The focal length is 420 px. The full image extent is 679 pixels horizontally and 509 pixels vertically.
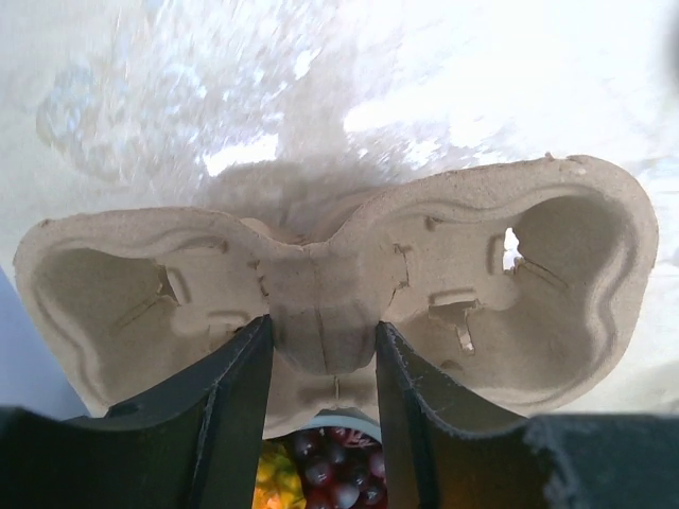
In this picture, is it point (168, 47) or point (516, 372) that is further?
point (168, 47)

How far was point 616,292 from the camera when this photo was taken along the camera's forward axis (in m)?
0.134

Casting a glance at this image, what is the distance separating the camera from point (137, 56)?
0.855 ft

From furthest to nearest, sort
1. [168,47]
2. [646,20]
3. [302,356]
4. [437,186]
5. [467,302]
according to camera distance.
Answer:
[646,20] → [168,47] → [467,302] → [302,356] → [437,186]

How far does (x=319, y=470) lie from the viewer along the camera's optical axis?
0.284 metres

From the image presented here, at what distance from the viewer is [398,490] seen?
84mm

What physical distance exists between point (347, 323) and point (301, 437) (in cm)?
20.2

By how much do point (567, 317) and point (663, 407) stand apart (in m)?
0.329

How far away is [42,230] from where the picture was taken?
0.131 meters

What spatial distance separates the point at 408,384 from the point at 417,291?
0.091m

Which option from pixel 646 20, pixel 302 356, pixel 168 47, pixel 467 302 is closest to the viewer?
pixel 302 356

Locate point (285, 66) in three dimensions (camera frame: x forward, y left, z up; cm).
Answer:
(27.0, 4.0, 12.6)

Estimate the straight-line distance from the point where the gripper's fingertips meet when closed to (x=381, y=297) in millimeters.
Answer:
24

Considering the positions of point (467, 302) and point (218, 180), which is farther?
point (218, 180)

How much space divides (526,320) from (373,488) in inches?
8.14

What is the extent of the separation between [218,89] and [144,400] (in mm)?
243

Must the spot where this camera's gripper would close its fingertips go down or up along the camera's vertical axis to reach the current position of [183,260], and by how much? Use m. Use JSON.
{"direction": "up", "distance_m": 0.023}

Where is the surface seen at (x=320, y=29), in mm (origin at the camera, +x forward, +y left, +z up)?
(266, 16, 148)

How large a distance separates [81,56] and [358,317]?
10.04 inches

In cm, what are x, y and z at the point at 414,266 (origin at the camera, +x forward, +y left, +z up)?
(17.0, -2.8, -0.4)

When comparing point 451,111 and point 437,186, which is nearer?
point 437,186

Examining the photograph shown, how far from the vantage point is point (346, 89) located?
0.278 m

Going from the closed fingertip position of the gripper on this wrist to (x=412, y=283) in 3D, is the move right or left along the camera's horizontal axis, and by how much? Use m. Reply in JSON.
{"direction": "right", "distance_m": 0.036}

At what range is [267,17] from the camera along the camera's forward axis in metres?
0.261

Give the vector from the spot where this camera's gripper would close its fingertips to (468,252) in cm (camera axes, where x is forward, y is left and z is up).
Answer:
(1.9, -5.8, 2.6)

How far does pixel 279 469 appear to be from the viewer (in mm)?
284

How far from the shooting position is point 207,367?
0.312 feet
